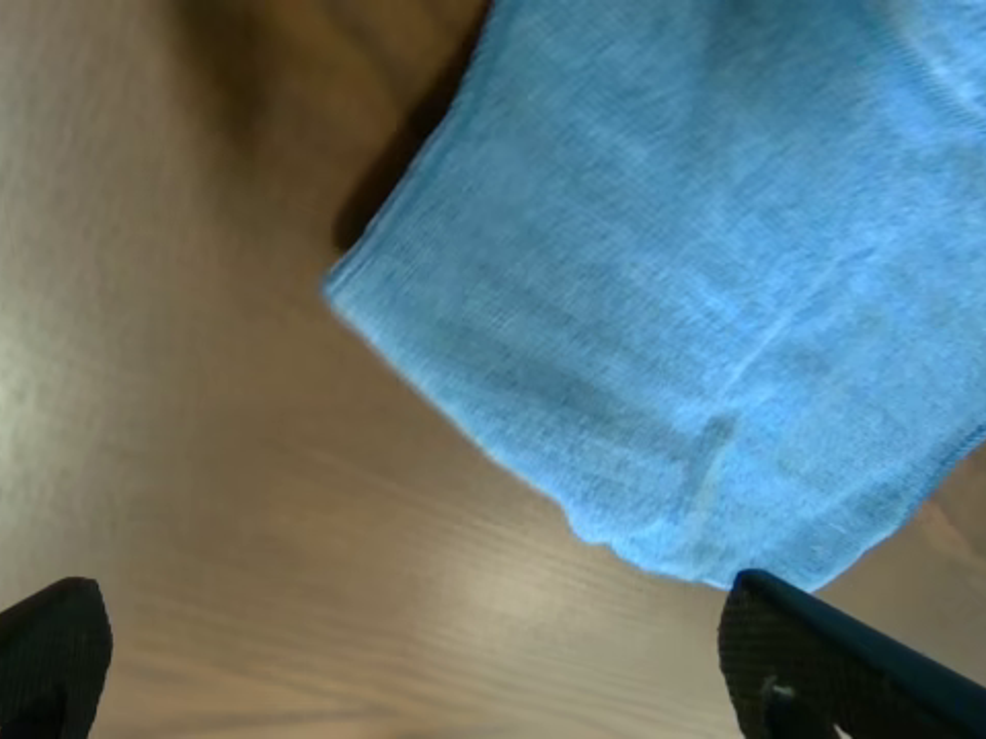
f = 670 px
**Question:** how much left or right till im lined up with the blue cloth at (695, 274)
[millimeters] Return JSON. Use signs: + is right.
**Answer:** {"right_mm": 85}

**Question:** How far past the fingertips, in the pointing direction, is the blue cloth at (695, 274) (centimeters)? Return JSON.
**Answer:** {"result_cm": 11.4}

